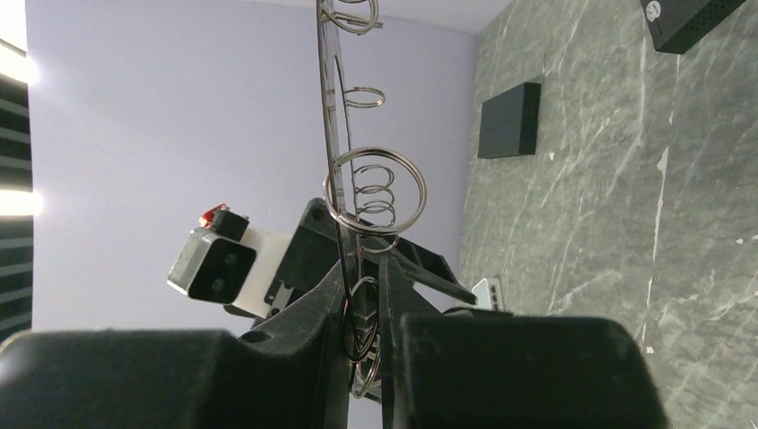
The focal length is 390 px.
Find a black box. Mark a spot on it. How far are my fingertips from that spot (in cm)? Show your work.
Where the fingertips would meet: at (370, 261), depth ~ 14.9 cm
Black box: at (509, 109), depth ~ 58.4 cm
Forward = object depth - fingertip depth = 58.4 - 14.9 = 43.5 cm
Right of the fingertips ~ 19.1 cm
Down from the fingertips ~ -17.4 cm
Distance = sqrt(forward**2 + right**2 + down**2) = sqrt(43.5**2 + 19.1**2 + (-17.4)**2) = 50.6 cm
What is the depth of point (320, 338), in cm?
7.2
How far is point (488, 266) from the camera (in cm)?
69.0
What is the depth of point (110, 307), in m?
0.766
